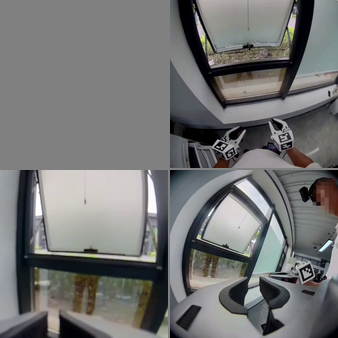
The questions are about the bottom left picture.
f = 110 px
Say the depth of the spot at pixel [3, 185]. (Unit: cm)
46.4 centimetres.
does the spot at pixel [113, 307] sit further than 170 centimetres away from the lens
No.
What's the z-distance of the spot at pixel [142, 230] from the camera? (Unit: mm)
793 millimetres.
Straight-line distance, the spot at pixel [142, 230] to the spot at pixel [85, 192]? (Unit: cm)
50.3 centimetres.
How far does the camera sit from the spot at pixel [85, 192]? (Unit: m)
0.763 metres.
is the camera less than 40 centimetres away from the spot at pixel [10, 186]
No.
